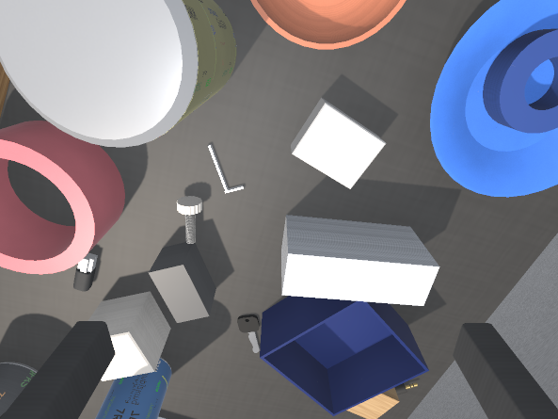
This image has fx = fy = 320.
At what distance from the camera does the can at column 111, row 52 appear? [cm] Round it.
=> 10
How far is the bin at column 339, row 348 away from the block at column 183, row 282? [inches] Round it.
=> 7
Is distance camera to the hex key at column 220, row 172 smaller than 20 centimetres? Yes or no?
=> no
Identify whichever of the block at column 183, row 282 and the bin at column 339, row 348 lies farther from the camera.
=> bin
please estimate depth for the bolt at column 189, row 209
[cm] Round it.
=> 24
